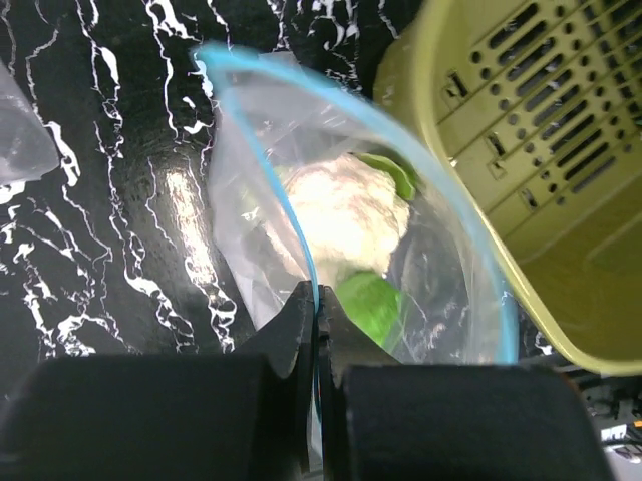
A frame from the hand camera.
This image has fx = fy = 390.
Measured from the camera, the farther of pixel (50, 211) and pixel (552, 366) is pixel (552, 366).
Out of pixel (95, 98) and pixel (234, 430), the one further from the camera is pixel (95, 98).
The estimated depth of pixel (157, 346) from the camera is 0.380m.
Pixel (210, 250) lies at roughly 0.358m from the camera.
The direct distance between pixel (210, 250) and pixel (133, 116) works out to 0.128m.
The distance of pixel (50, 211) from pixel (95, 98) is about 0.104m.
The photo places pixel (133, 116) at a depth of 0.318m.
